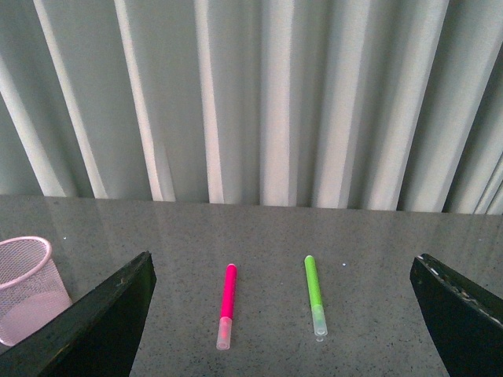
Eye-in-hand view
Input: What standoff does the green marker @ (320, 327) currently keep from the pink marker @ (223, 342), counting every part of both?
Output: 100 millimeters
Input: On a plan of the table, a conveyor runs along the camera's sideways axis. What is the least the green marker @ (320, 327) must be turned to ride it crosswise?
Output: 2 degrees
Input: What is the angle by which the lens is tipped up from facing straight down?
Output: 62 degrees
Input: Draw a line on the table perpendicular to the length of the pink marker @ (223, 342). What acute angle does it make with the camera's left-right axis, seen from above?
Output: 2 degrees
